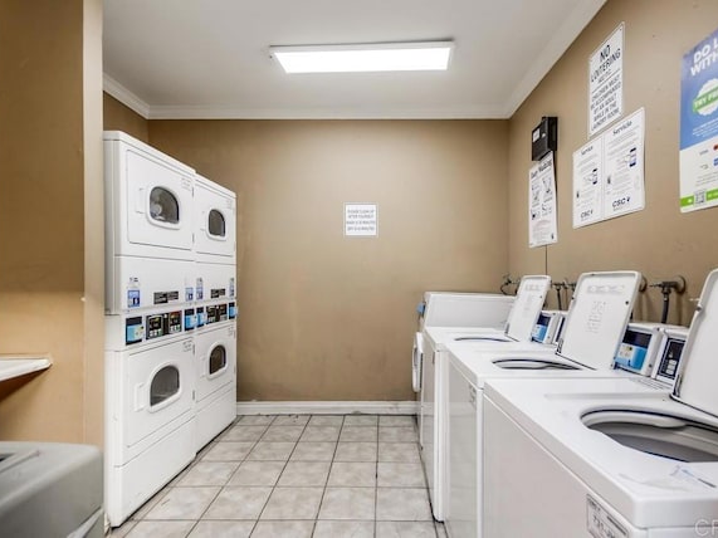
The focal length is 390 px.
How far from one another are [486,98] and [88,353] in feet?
10.7

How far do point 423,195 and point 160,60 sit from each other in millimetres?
2231

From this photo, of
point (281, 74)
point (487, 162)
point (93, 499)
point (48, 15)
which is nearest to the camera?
point (93, 499)

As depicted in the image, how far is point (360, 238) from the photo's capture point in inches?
140

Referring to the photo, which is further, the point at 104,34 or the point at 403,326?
the point at 403,326

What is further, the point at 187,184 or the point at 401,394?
the point at 401,394

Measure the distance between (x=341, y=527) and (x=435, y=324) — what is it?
4.49 feet

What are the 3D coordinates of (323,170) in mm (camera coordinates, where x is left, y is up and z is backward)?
(314, 891, -3570)

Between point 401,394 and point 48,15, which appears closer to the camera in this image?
point 48,15

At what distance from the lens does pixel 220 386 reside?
10.0ft

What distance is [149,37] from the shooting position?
8.20 ft

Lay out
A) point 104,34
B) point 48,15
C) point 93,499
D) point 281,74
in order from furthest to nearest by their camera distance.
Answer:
point 281,74 > point 104,34 > point 48,15 > point 93,499

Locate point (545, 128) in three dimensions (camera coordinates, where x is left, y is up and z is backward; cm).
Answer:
(-121, 91, -252)

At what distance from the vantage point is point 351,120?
11.6 ft

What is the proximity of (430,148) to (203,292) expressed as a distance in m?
2.25

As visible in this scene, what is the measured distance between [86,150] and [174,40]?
1161mm

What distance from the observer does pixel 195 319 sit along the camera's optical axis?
2646 mm

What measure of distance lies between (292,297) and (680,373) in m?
2.91

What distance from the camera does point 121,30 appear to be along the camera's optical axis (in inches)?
96.1

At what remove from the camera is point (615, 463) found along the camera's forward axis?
63cm

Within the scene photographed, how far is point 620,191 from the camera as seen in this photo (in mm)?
1815

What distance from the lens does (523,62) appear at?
8.90 ft

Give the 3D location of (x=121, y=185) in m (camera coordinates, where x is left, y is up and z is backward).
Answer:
(1.17, 0.41, -1.98)
